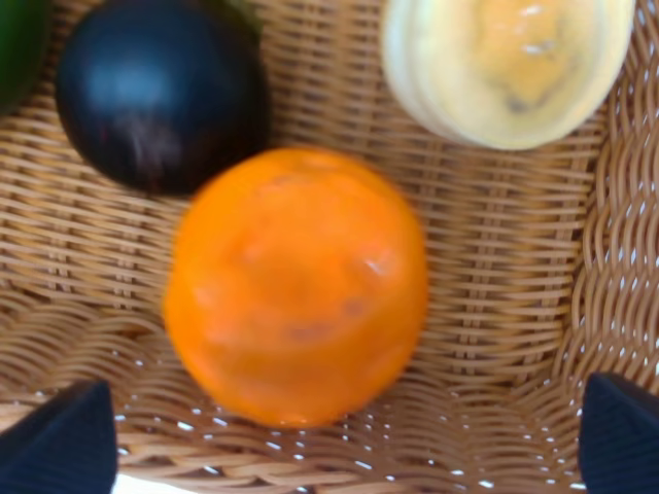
Relative to the camera, the spot at pixel <5, 230> sits at a depth of 22.7 centimeters.
Comparing the spot at pixel <87, 216> with the spot at pixel <51, 452>, the nearer to the camera is the spot at pixel <51, 452>.
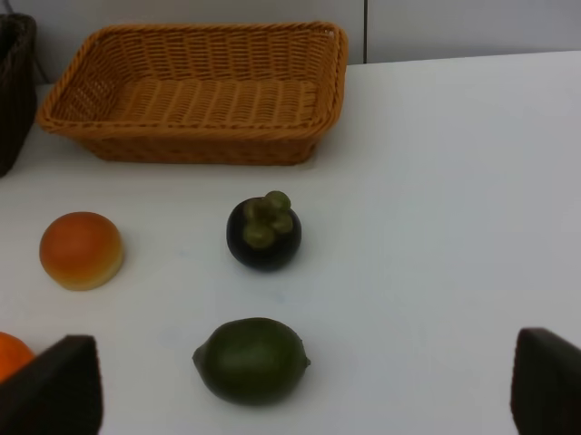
Relative to the camera, the green fruit at <251, 359> sits at a depth of 36.1 centimeters.
Comparing the spot at pixel <33, 116> with the spot at pixel <497, 155>, the nearer to the camera is the spot at pixel <497, 155>.
